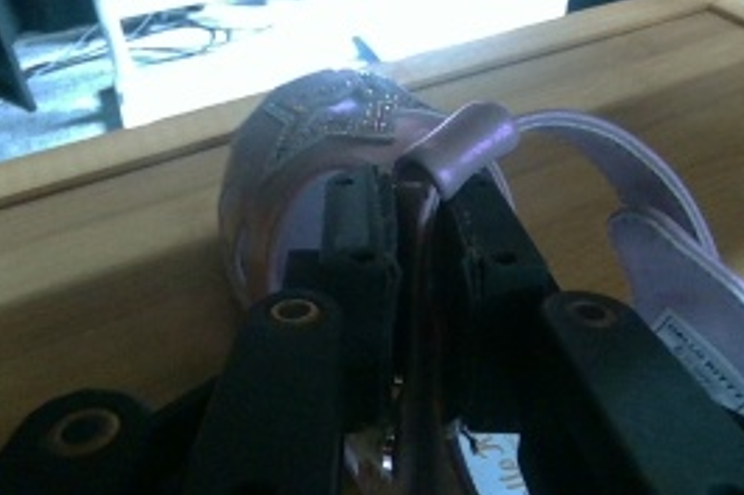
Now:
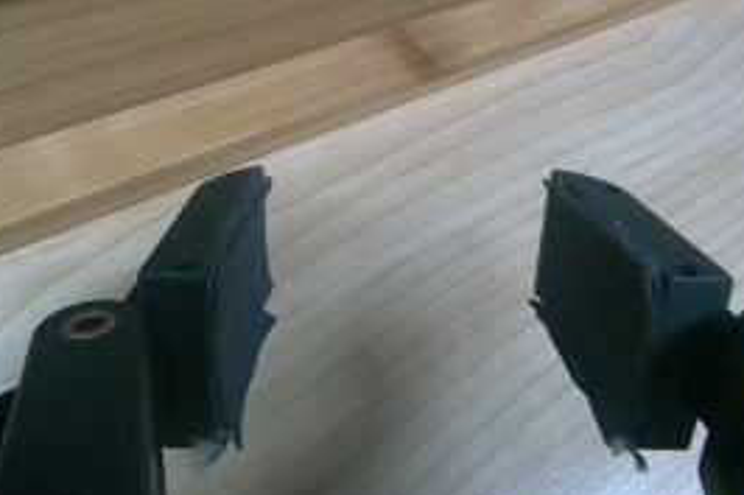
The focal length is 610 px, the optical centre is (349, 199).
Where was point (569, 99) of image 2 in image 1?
out of view
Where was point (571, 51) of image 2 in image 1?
out of view
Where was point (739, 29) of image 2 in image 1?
out of view
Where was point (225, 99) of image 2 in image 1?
out of view
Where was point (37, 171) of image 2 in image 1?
out of view
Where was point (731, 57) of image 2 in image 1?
out of view
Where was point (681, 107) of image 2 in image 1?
out of view
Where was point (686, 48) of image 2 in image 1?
out of view
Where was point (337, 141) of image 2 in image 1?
out of view
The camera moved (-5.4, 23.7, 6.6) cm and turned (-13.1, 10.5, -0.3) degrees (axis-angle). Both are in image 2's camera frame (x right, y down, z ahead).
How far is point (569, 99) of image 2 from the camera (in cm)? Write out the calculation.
Same point in image 1: out of view, so can't triangulate
Depth by eye ≈ 18.5 cm
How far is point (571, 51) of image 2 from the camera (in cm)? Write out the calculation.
Same point in image 1: out of view, so can't triangulate
Depth by eye ≈ 19.7 cm
